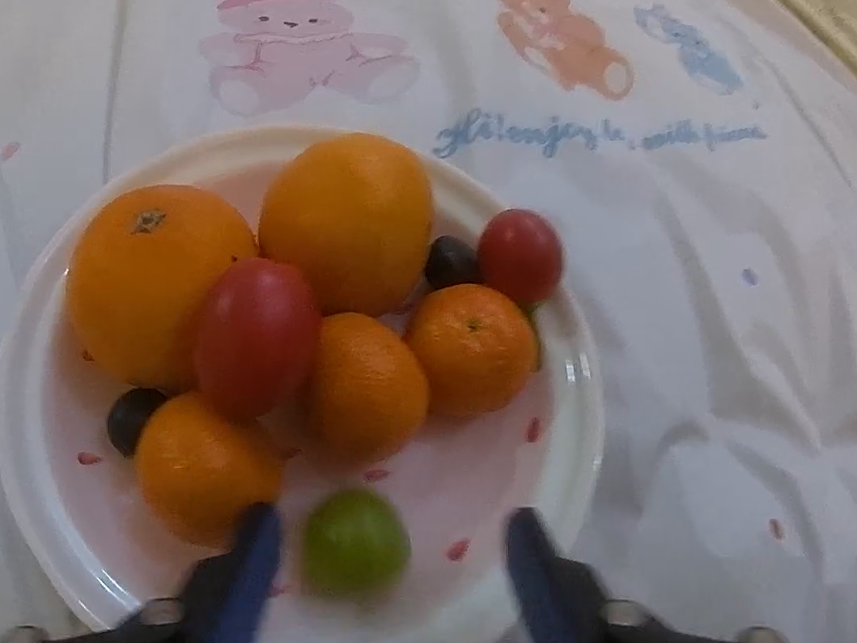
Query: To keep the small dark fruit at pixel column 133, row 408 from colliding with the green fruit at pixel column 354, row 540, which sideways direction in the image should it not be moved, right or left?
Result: right
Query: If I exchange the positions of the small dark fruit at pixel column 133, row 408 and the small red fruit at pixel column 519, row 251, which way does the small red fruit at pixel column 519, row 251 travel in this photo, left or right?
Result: left
